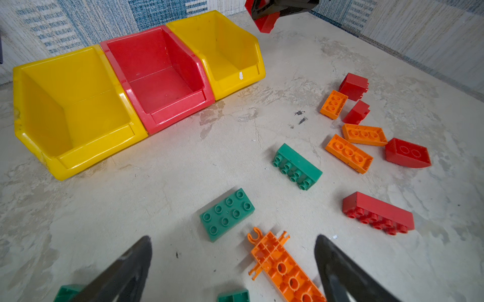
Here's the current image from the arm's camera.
Operator: If a plate must go to the right of both the green brick at (231,211) and the orange brick at (340,147) in the image, which one must it go beside, the orange brick at (340,147) or the green brick at (231,211)?
[A] the green brick [B] the orange brick
Robot: B
Operator: Which side of the orange brick at (340,147) is the inner side, facing the green brick at (231,211), in the image, right or left?
[A] right [B] left
Robot: B
Operator: In pixel coordinates with the origin at the top-left and y increasing downward, which has the larger y value: the green brick at (231,211) or the orange brick at (340,147)?
[A] the orange brick [B] the green brick
Robot: B
